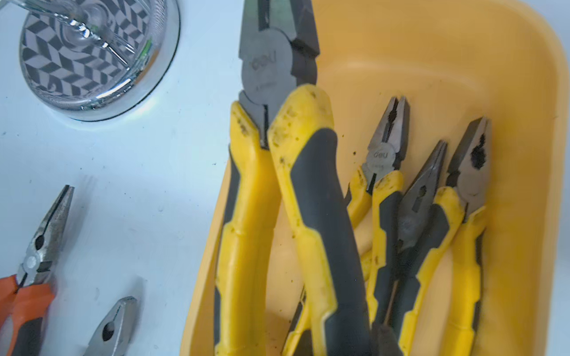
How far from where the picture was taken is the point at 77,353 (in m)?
0.261

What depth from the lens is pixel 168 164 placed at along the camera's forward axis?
0.273 meters

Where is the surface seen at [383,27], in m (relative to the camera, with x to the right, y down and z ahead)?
(0.068, -0.096, 0.192)

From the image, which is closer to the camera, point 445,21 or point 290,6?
point 290,6

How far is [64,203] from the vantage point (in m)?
0.270

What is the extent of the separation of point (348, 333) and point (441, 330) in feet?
0.505

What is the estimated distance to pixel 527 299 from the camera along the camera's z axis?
13.1cm

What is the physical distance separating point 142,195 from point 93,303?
8.7 cm

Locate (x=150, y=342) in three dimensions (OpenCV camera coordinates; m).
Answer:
(-0.101, 0.117, 0.246)

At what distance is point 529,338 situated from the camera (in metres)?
0.124

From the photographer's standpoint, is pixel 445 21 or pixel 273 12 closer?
pixel 273 12

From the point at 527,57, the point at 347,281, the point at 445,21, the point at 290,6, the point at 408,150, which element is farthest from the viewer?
the point at 408,150

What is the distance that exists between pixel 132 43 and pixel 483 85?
0.969 feet

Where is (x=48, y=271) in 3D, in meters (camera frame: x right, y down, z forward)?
(-0.188, 0.069, 0.267)

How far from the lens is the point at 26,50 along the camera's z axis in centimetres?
29.0

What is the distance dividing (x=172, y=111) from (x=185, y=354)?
191 mm

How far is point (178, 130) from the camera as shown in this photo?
10.90 inches

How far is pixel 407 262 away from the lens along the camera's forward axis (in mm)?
183

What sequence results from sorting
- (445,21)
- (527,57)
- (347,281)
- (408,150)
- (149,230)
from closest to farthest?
(347,281) < (527,57) < (445,21) < (408,150) < (149,230)

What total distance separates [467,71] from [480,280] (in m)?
0.133

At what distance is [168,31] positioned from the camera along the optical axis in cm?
28.2

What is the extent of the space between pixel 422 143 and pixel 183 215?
20.0 cm

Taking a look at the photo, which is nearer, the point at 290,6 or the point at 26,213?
the point at 290,6
